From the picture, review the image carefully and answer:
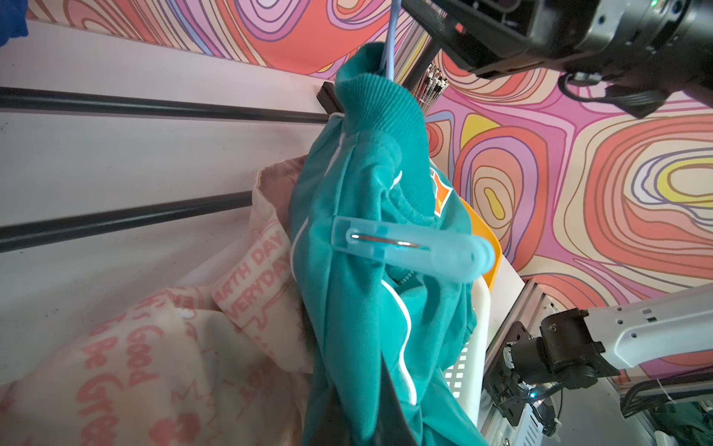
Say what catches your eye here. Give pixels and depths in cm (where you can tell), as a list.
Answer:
- jacket (367, 309)
- clothespin (405, 247): 8.4 cm

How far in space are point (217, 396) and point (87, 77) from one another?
17.40 inches

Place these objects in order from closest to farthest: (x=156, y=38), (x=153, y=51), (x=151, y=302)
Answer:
(x=151, y=302) → (x=153, y=51) → (x=156, y=38)

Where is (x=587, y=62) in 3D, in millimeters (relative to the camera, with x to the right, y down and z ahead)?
(145, -92, 156)

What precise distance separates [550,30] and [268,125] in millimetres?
431

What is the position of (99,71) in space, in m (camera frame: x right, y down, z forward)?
(-0.358, -0.192, 0.345)

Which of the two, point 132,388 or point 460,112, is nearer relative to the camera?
point 132,388

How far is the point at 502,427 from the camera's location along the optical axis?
1.215ft

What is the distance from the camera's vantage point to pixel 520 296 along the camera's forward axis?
611mm

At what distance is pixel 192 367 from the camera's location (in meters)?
0.12

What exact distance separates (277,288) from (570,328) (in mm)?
442

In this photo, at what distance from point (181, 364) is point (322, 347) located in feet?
0.28

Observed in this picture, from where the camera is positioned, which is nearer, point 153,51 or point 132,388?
point 132,388

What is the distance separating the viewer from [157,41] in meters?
0.46

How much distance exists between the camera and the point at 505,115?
25.72 inches

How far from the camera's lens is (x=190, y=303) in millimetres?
146

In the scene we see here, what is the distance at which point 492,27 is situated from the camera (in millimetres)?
135

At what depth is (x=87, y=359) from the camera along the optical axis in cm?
11.1
